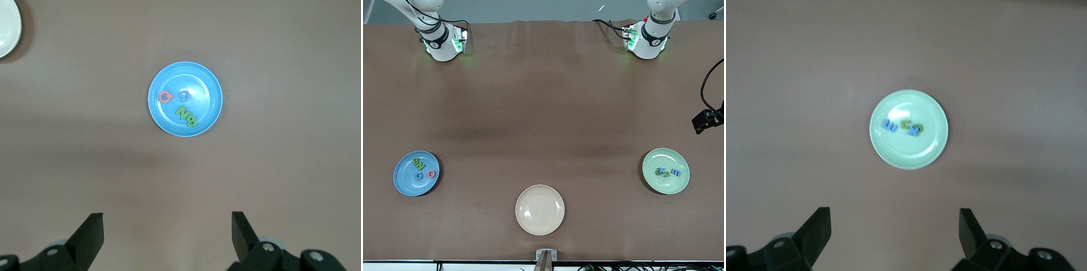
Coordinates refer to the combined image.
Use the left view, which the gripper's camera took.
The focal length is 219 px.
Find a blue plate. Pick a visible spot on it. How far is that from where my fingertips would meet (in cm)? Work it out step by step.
Where the fingertips would meet: pixel (167, 215), depth ~ 16.4 cm
Blue plate: pixel (193, 76), depth ~ 58.6 cm
Ahead = object depth - fingertip depth = 58.6 - 16.4 = 42.2 cm
Right of the fingertips ~ 4.1 cm
Down from the fingertips ~ -22.0 cm
Distance = sqrt(ahead**2 + right**2 + down**2) = sqrt(42.2**2 + 4.1**2 + (-22.0)**2) = 47.8 cm
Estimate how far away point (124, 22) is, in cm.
57.0
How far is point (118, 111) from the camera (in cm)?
60.8
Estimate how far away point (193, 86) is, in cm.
59.1
